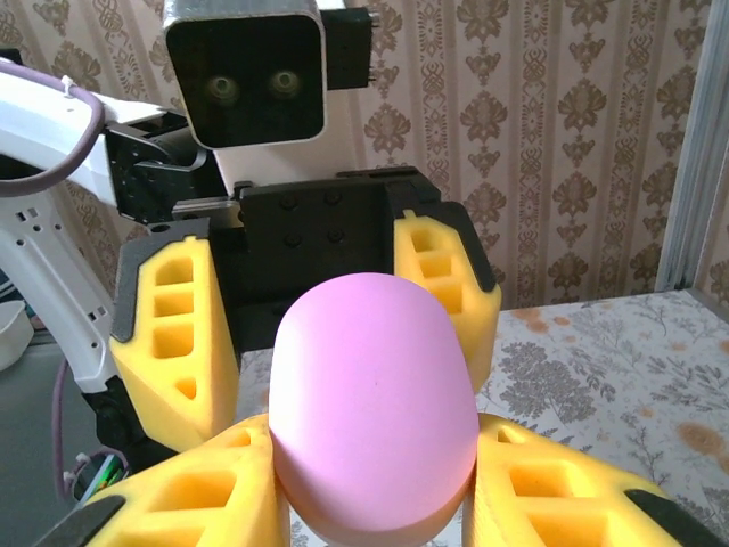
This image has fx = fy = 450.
### Estimate depth: the surface at (288, 166). Report lengths in inches. Return JSON.
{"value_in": 6.5}

### I need to know: is the case at (370, 398) nearer the camera than the surface at (152, 54) is? Return JSON.
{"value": true}

### The surface at (501, 76) vs the surface at (107, 300): is the first one nearer the camera? Return JSON.
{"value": false}

### What distance separates the surface at (399, 258) from the camera? Report lengths in inches. Return JSON.
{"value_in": 5.4}

